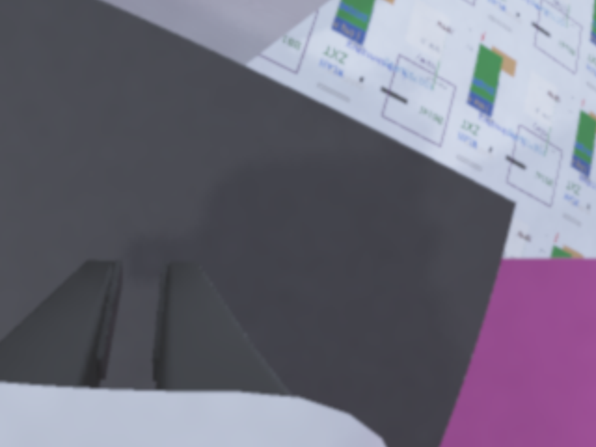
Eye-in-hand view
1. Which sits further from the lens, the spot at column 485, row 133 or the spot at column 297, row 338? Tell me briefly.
The spot at column 485, row 133 is farther.
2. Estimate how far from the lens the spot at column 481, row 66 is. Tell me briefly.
I'd estimate 41.1 inches.
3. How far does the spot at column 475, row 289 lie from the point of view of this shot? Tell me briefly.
Its depth is about 9.4 inches.
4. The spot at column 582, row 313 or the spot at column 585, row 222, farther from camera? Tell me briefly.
The spot at column 585, row 222 is farther.
